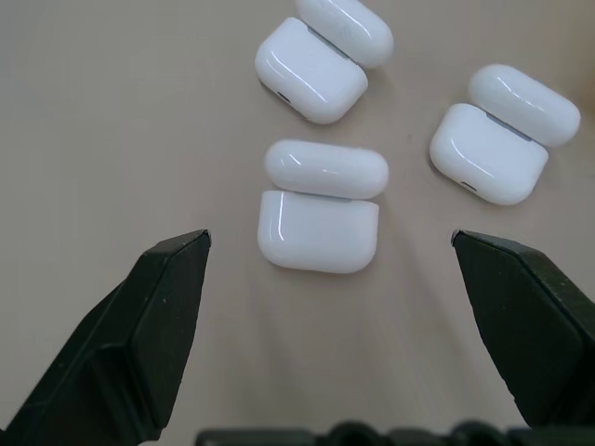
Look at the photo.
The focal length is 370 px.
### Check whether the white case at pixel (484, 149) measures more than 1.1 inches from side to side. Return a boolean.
True

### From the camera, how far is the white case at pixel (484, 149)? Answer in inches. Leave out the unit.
5.9

